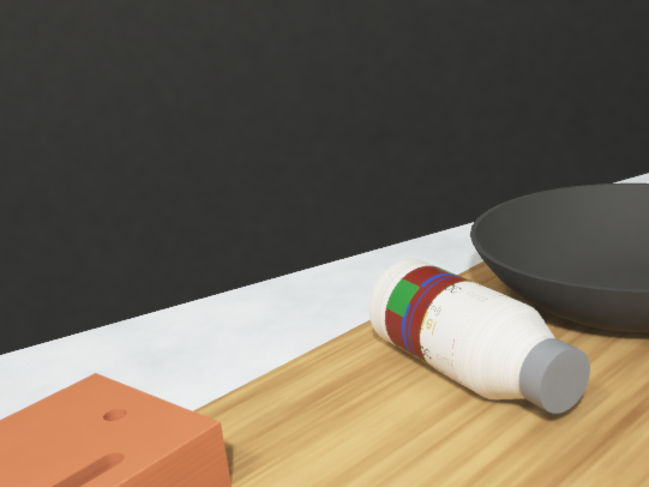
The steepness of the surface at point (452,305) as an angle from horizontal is 32°.
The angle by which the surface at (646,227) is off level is 45°.
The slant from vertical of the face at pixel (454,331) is 31°.
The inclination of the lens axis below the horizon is 19°.
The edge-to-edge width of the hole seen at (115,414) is 9mm.
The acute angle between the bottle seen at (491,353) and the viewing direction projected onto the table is 28°.
